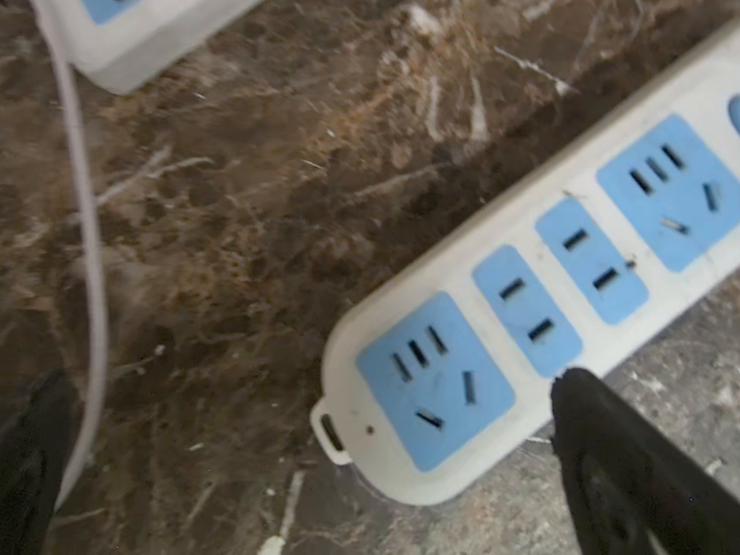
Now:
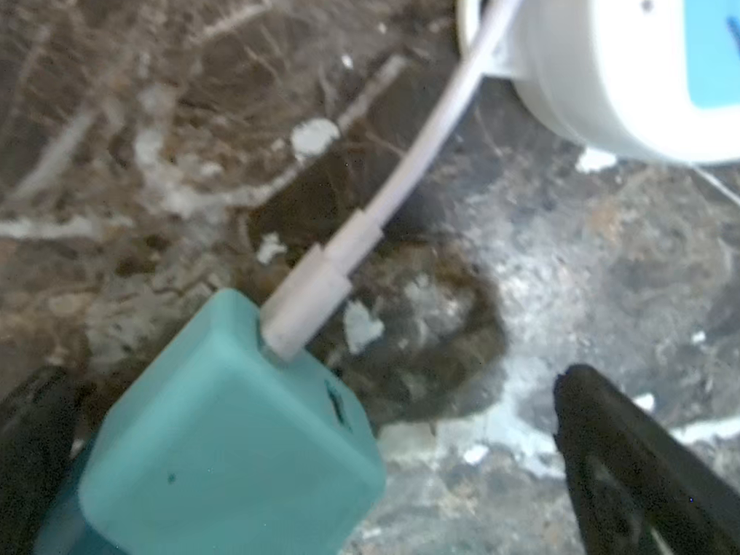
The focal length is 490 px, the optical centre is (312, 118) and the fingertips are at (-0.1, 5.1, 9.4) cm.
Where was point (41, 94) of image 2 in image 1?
out of view
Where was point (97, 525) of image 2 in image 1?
out of view
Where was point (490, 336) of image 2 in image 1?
out of view
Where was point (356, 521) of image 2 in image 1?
out of view
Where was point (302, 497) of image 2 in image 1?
out of view
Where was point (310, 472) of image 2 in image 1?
out of view
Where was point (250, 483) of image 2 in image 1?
out of view
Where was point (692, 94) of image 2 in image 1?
[419, 466]
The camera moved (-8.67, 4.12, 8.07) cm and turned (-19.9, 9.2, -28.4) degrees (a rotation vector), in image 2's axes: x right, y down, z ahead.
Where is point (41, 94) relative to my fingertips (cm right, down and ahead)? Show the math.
Match in image 1: out of view, so can't triangulate
Depth ≈ 9.2 cm
Right of the camera = (x - centre x) · depth / focal length = (41 - 312) · 9.2 / 490 = -5.1 cm
Down from the camera = (y - centre y) · depth / focal length = (94 - 118) · 9.2 / 490 = -0.5 cm
From the fingertips = (right, down, depth) - fingertips = (-5.1, -0.5, 9.2) - (-0.1, 5.1, 9.4) = (-5.0, -5.6, -0.2) cm
Between the fingers? no
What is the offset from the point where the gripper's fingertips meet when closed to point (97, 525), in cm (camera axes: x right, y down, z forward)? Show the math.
Match in image 1: out of view, so can't triangulate
Depth ≈ 7.5 cm
Right of the camera ≈ -3.3 cm
Down from the camera ≈ 5.9 cm
From the fingertips = (right, down, depth) - fingertips = (-3.3, 5.9, 7.5) - (-0.1, 5.1, 9.4) = (-3.2, 0.8, -1.9) cm
Between the fingers? maybe
